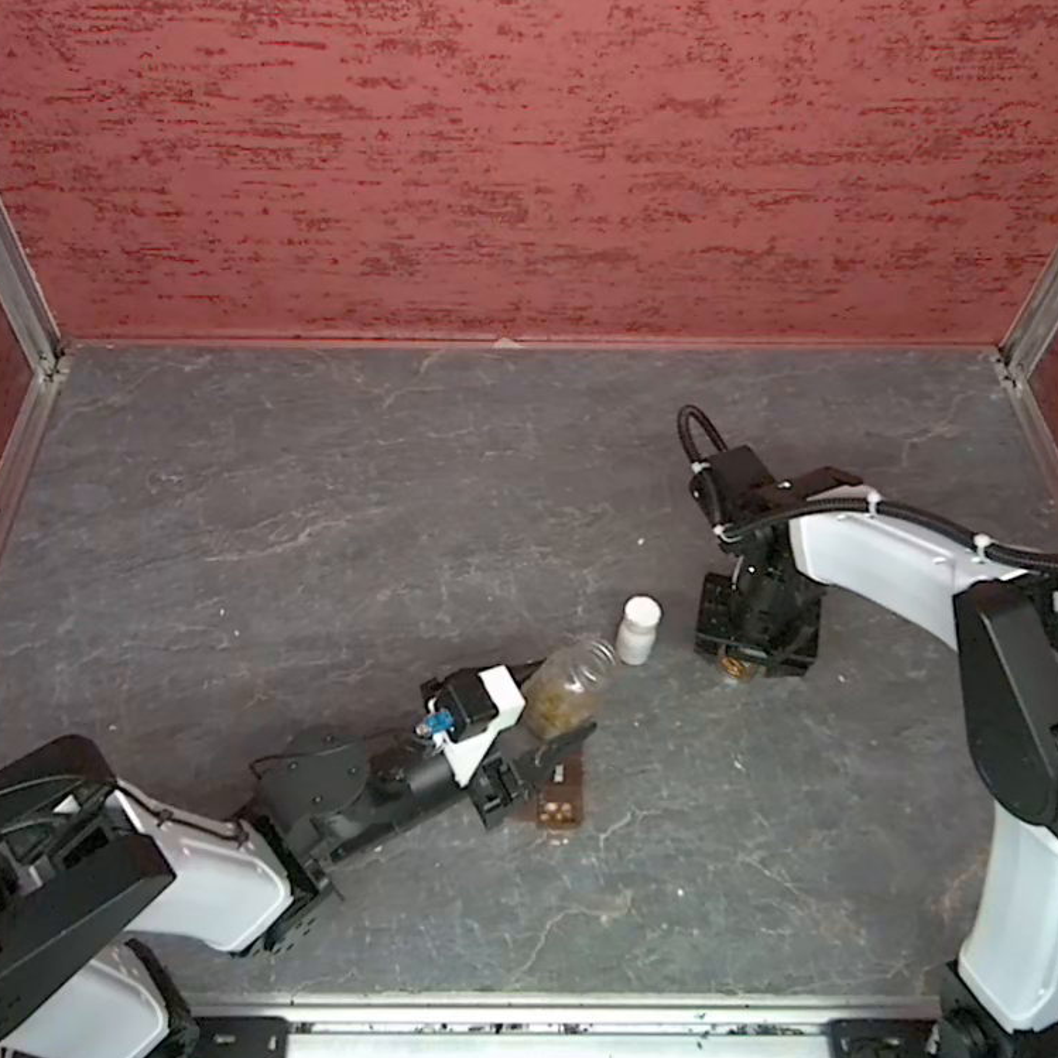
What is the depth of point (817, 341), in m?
1.276
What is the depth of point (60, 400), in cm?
121.5
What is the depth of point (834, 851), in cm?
86.9
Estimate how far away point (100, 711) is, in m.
0.948
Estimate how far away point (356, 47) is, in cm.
96.5
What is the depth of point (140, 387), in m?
1.206
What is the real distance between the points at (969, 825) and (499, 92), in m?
0.794
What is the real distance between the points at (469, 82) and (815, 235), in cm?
42.7
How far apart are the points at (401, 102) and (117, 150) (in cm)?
30.8
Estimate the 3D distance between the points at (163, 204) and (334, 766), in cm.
71.5
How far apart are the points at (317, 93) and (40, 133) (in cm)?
29.5
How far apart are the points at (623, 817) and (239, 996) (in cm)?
34.2
